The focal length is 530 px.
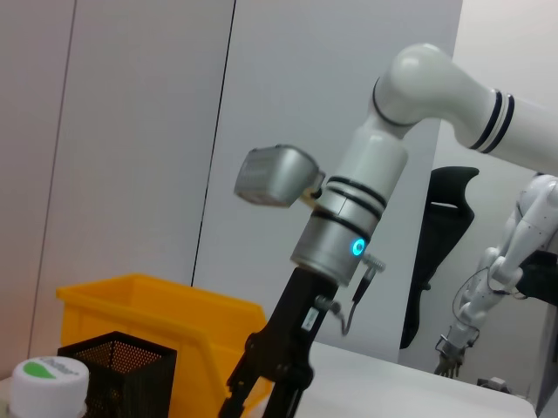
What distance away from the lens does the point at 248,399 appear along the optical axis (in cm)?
56.4

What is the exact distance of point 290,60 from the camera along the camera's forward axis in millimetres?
945

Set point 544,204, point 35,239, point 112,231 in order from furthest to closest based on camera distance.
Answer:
point 544,204 > point 112,231 > point 35,239

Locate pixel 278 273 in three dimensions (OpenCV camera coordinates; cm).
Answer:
(1.0, 11.3, 97.0)

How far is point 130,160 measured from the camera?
2.479 feet

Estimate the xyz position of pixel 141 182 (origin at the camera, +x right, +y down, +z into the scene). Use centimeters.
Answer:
(-19.6, -4.3, 79.2)

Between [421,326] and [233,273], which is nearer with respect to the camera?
[233,273]

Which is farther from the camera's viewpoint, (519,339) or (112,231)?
(519,339)

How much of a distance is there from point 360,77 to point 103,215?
488 mm

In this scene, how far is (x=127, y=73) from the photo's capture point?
71.5 centimetres

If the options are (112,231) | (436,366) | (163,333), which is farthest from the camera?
(436,366)

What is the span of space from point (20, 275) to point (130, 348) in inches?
7.79

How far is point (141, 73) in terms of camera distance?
742 mm

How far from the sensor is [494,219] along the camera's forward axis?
2481 mm

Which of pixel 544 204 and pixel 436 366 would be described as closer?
pixel 544 204

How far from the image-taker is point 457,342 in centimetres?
200.4

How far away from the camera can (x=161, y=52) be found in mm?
778

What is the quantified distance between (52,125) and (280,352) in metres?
0.366

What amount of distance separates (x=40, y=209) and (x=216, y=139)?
427mm

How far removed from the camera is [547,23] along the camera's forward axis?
7.463ft

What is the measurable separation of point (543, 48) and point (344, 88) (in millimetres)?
1773

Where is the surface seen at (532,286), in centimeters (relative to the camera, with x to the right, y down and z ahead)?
(94.4, 27.4, 195.7)

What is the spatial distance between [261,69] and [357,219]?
553mm
